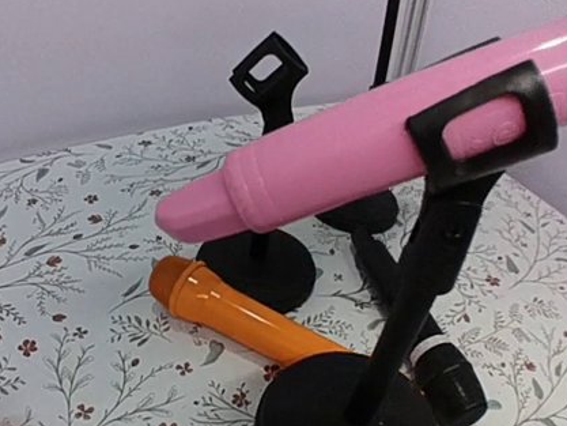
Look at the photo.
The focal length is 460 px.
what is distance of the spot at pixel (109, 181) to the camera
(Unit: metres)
approx. 0.523 metres
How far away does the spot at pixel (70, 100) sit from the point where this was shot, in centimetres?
approx. 57.0 centimetres
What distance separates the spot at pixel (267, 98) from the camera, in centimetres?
approx. 32.2 centimetres
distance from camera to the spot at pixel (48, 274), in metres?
approx. 0.386 metres
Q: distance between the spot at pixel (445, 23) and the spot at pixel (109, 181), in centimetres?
approx. 65.9 centimetres
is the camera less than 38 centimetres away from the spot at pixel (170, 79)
no
